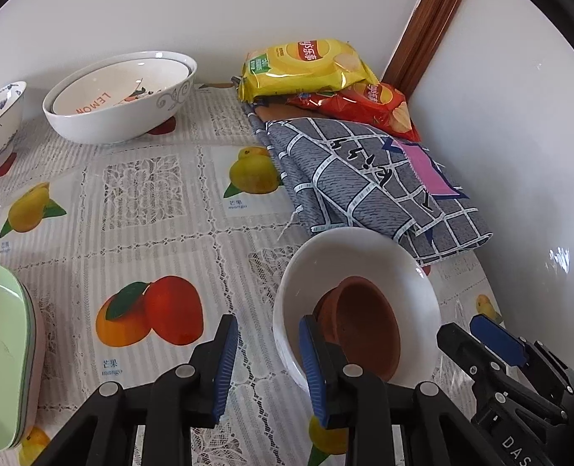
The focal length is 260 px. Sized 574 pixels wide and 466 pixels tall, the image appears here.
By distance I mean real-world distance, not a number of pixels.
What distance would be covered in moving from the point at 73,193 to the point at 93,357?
0.516 ft

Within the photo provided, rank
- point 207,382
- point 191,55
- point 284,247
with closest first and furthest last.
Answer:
point 207,382
point 284,247
point 191,55

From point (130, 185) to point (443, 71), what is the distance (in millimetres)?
590

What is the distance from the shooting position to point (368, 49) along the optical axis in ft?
1.382

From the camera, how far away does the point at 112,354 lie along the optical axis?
133 millimetres

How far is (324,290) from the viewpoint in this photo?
0.171 meters

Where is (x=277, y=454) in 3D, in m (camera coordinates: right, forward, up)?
(-0.003, 0.128, -0.150)

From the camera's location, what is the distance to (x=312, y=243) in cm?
15.8

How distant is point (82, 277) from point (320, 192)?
8.25 inches

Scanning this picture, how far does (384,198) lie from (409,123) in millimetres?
236

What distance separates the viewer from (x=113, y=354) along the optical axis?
13.3 cm

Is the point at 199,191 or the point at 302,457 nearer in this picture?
the point at 302,457

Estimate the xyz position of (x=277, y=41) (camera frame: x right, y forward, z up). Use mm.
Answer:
(-8, 360, 338)

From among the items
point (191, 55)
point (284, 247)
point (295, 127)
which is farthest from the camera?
point (191, 55)

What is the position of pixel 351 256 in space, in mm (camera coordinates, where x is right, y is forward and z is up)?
(47, 180, -16)

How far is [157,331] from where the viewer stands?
15.3cm

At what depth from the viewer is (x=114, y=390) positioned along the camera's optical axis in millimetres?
55

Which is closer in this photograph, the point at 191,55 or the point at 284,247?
the point at 284,247

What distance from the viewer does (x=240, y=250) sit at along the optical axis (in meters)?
0.208

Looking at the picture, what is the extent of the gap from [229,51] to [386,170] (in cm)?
31.7

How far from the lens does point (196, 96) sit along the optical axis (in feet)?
1.079

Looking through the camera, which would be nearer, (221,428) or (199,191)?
(221,428)

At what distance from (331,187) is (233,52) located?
331 mm
